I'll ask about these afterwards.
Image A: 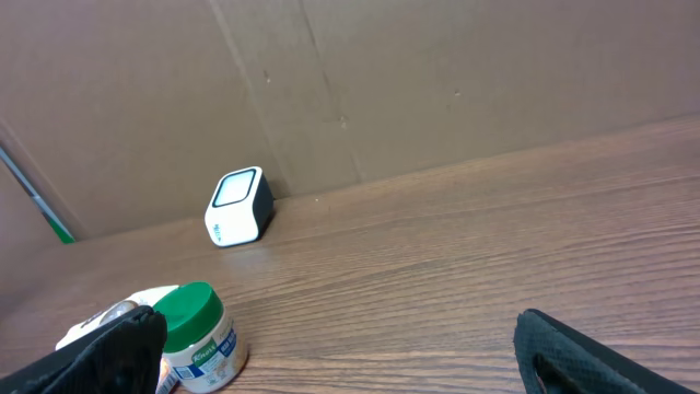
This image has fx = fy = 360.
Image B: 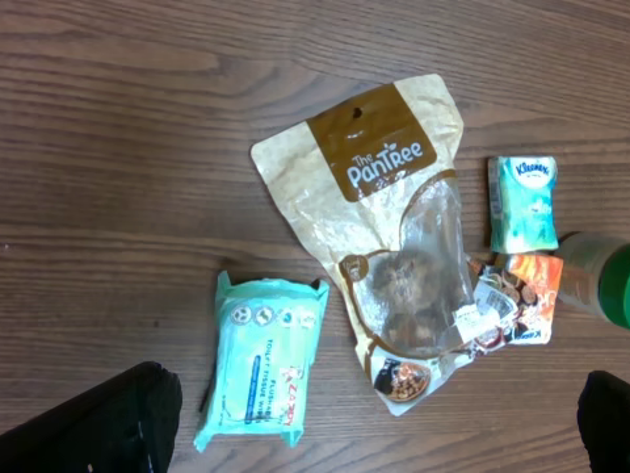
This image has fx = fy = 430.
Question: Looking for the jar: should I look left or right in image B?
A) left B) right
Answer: B

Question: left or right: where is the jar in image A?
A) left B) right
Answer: A

